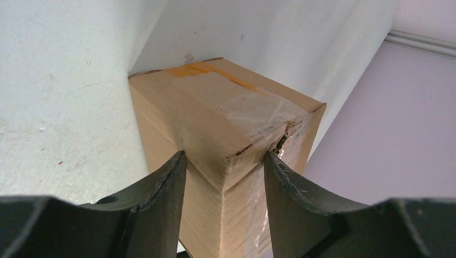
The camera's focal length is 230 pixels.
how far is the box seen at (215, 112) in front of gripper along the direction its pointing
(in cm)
1.7 cm.
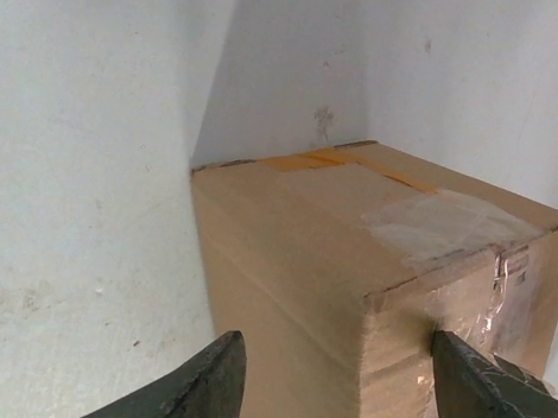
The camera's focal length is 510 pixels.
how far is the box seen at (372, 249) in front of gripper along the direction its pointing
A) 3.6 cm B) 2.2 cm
B)
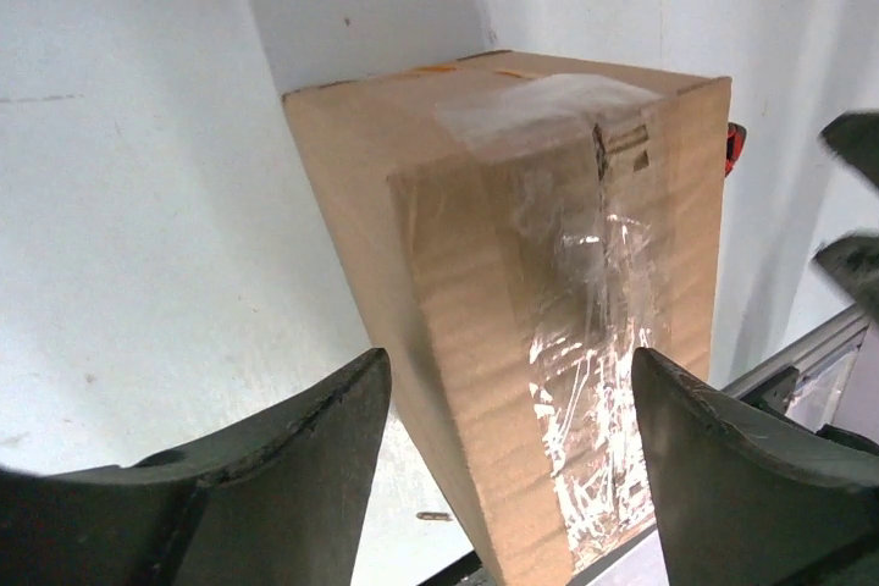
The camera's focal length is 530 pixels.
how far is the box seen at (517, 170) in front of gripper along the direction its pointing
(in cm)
1.2 cm.
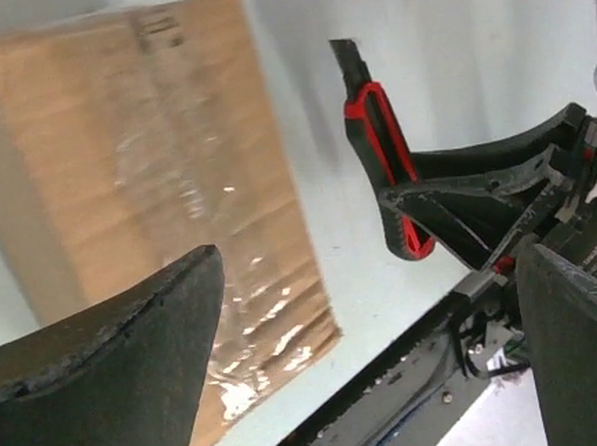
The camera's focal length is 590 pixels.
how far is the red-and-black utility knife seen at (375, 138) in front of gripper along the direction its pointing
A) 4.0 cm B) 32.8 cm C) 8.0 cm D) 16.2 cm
D)
